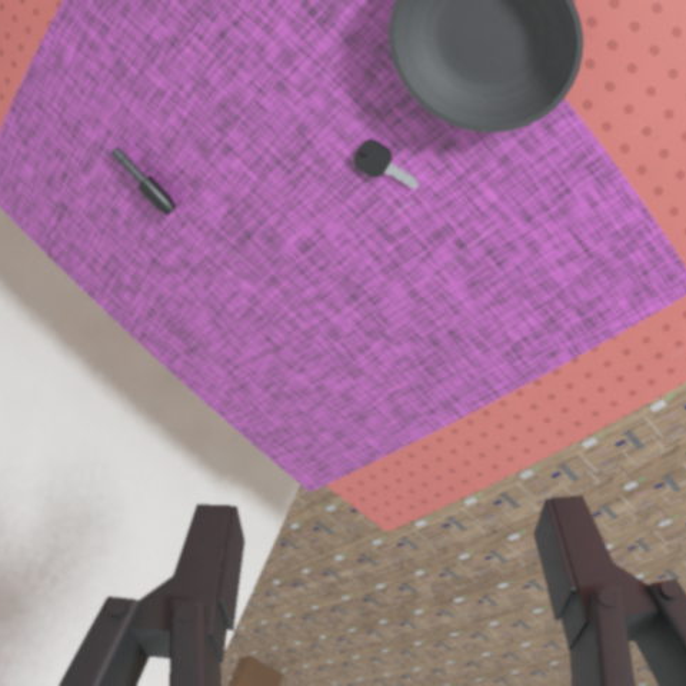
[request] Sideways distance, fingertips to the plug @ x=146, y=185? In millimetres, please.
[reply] Estimate: 139 millimetres left.
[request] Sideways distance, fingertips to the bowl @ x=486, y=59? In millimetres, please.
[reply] Estimate: 59 millimetres right.
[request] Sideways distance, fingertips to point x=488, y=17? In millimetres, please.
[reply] Estimate: 58 millimetres right.
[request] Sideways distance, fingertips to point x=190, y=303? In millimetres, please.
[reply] Estimate: 124 millimetres left.
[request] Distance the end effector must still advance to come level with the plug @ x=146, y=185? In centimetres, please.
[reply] Looks like 26.6 centimetres.
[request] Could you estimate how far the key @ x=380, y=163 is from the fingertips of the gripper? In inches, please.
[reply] 9.1 inches away.
